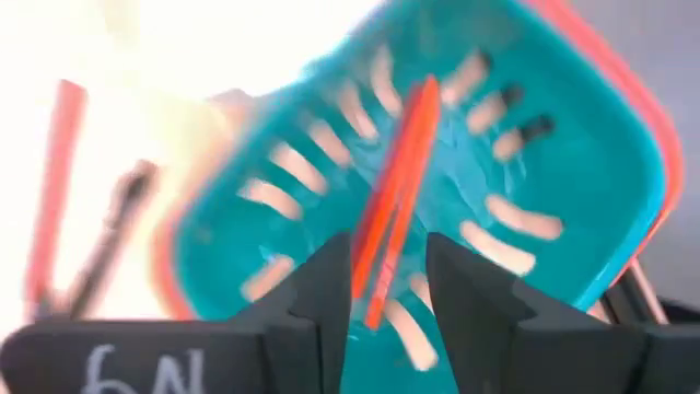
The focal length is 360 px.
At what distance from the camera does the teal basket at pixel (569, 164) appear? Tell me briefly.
Estimated at 8.1 inches.
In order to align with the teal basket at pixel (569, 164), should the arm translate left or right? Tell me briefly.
Looks like right.
